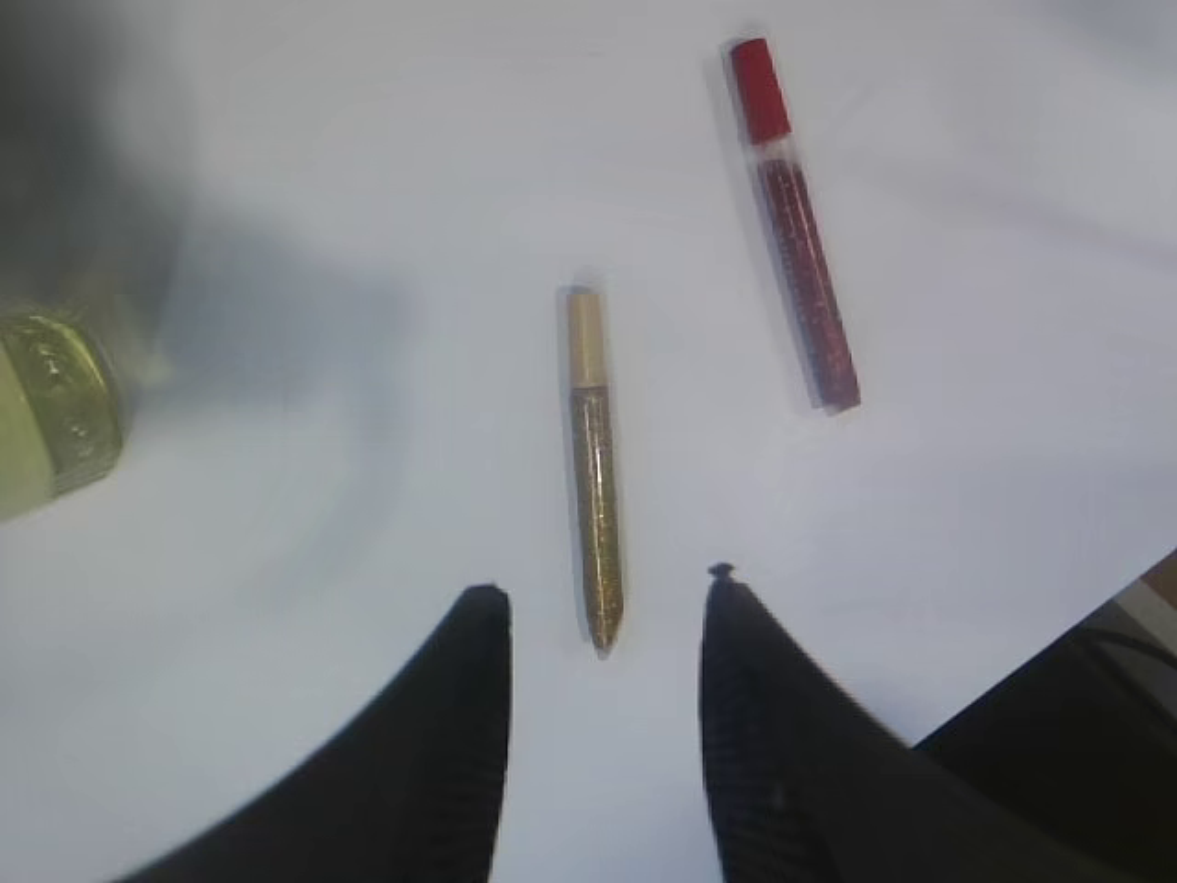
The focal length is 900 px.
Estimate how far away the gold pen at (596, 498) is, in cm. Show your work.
Actual size ≈ 12.8 cm
Endpoints: (581, 287), (608, 650)
Size in pixels = √((608 - 581)² + (650 - 287)²) = 364 px
Depth = focal length × actual size / size in pixels = 900 × 12.8 / 364 = 31.6 cm
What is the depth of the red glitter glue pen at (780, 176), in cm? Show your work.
Actual size ≈ 12.9 cm
Endpoints: (745, 41), (842, 409)
Size in pixels = √((842 - 745)² + (409 - 41)²) = 381 px
Depth = focal length × actual size / size in pixels = 900 × 12.9 / 381 = 30.5 cm
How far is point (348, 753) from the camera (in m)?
0.079
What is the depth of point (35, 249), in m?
0.302
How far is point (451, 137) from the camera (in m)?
0.308
